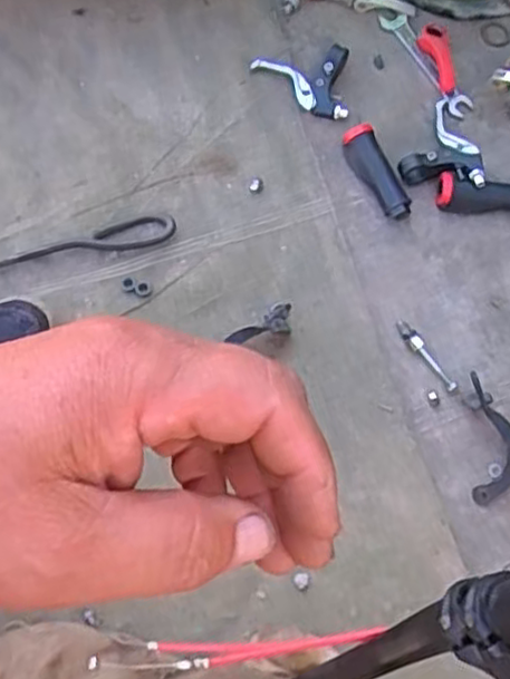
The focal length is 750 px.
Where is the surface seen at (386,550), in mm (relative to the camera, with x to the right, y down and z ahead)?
(115, 179, 679)

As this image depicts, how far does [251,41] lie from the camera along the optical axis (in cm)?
78.5

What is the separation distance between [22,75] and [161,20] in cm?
16.3

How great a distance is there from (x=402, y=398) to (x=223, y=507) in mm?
516

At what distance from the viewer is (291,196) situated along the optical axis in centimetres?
75.9

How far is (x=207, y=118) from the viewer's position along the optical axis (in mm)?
766

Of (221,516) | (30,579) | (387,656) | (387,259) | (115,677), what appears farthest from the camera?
(387,259)

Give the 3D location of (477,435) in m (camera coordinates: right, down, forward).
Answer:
(0.204, 0.086, 0.700)

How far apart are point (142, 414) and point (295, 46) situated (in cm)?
68.5

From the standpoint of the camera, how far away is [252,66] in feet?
2.530

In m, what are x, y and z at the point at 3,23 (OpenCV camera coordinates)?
(-0.283, -0.354, 0.803)

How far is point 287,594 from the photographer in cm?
67.6

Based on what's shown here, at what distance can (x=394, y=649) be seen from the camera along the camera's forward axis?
1.674ft

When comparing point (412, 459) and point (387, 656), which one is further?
point (412, 459)

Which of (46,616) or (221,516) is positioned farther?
(46,616)

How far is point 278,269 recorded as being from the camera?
2.420 ft

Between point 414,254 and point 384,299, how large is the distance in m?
0.057

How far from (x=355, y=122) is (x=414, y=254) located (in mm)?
154

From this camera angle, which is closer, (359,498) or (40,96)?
(359,498)

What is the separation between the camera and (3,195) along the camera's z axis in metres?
0.764

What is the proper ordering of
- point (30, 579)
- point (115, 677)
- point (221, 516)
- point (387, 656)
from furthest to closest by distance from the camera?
point (115, 677)
point (387, 656)
point (221, 516)
point (30, 579)

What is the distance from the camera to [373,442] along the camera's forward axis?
70.9cm

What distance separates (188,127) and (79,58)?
0.153 m
